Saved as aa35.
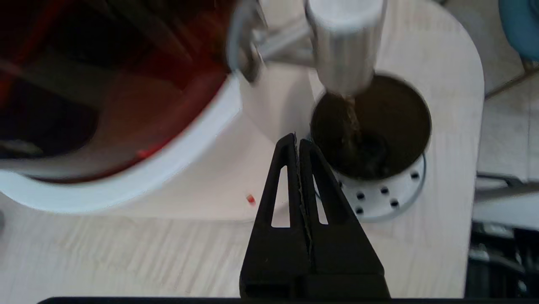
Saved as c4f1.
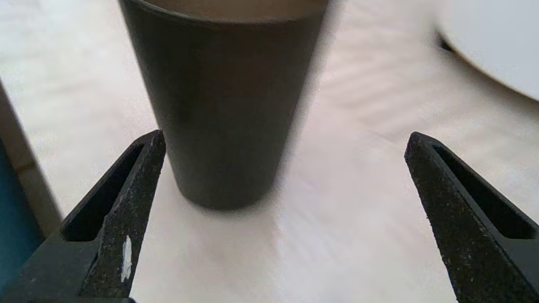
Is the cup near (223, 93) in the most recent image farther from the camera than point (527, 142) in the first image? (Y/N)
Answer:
N
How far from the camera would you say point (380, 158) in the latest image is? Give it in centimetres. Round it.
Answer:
22
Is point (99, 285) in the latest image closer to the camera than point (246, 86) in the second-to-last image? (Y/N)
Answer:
Y
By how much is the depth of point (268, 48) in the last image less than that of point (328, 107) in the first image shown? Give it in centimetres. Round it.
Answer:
9
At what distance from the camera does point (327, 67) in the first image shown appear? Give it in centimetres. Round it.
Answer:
11
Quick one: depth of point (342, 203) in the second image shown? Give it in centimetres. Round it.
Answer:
19
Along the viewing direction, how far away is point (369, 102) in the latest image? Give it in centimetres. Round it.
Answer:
26
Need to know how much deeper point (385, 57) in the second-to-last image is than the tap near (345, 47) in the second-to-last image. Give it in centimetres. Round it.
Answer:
26
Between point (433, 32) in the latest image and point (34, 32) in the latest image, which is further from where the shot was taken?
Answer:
point (433, 32) in the latest image
